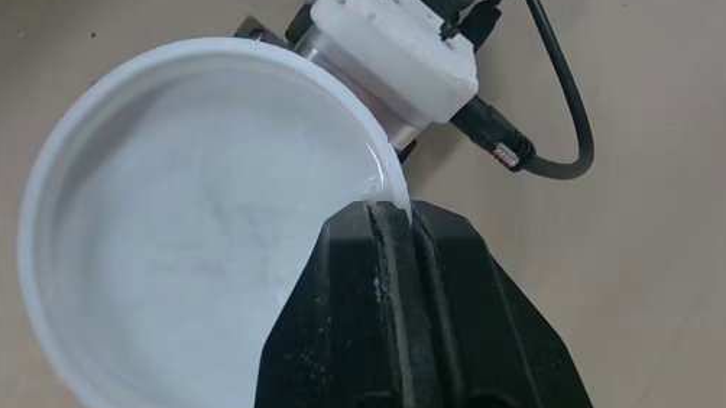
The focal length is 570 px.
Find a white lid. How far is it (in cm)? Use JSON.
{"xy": [198, 298], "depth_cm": 10.2}
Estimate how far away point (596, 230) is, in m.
0.297
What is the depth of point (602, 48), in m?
0.297
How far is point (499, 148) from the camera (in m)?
0.162
